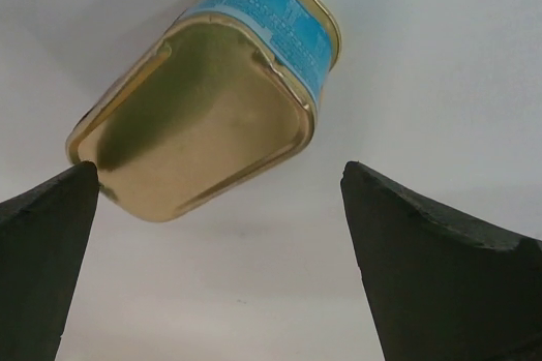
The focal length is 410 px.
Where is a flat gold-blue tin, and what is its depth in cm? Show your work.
Pixel: (201, 124)
Edge pixels: (155, 42), (284, 161)
Span in the image = √((284 - 155)² + (161 - 42)²) = 176 px
Physical span ≈ 5.2 cm
Depth = focal length · physical span / span in the image = 410 · 5.2 / 176 = 12.1 cm
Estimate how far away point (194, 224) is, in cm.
23.9
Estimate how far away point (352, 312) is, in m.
0.24
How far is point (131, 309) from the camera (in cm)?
33.3
